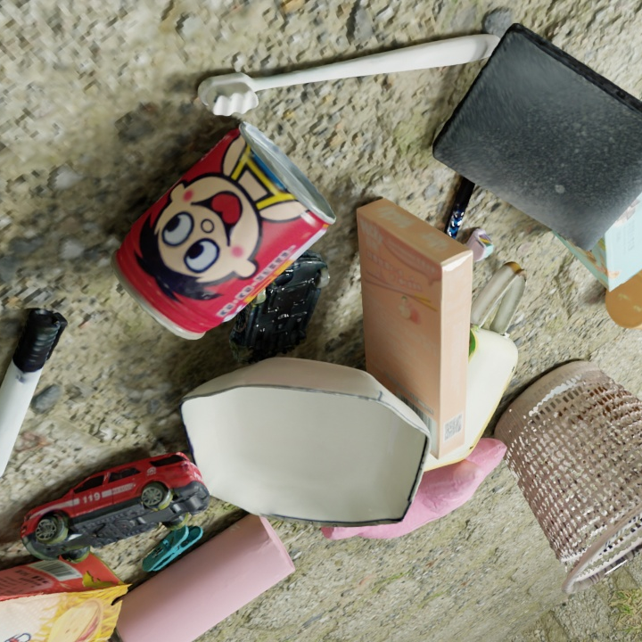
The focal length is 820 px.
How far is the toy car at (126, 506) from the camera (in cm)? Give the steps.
Opposite edges: (21, 539), (202, 477)
Physical size ≈ 12.9 cm
Size in pixels = √((202 − 21)² + (539 − 477)²) = 191 px
Distance from the camera = focal length × physical size ÷ size in pixels = 820 × 12.9 ÷ 191 = 55.4 cm
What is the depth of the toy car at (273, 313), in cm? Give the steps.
Opposite edges: (234, 355), (328, 266)
Physical size ≈ 7.9 cm
Size in pixels = √((328 − 234)² + (355 − 266)²) = 129 px
Distance from the camera = focal length × physical size ÷ size in pixels = 820 × 7.9 ÷ 129 = 50.2 cm
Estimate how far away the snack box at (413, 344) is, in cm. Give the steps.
Opposite edges: (416, 216), (431, 453)
Physical size ≈ 15.3 cm
Size in pixels = √((431 − 416)² + (453 − 216)²) = 237 px
Distance from the camera = focal length × physical size ÷ size in pixels = 820 × 15.3 ÷ 237 = 52.9 cm
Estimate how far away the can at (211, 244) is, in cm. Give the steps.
Opposite edges: (143, 308), (296, 166)
Physical size ≈ 10.3 cm
Size in pixels = √((296 − 143)² + (308 − 166)²) = 209 px
Distance from the camera = focal length × physical size ÷ size in pixels = 820 × 10.3 ÷ 209 = 40.4 cm
